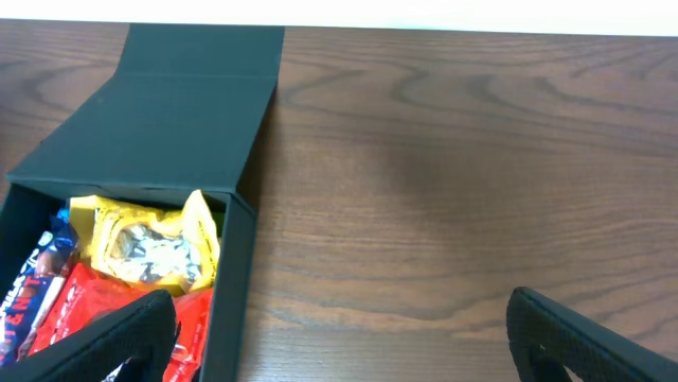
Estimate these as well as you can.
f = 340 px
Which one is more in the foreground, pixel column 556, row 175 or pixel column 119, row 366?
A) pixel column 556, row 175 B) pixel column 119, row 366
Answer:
B) pixel column 119, row 366
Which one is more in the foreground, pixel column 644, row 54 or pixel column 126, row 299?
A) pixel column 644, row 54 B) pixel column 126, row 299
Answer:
B) pixel column 126, row 299
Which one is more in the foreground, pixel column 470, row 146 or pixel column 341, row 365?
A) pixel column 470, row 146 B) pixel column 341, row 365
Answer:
B) pixel column 341, row 365
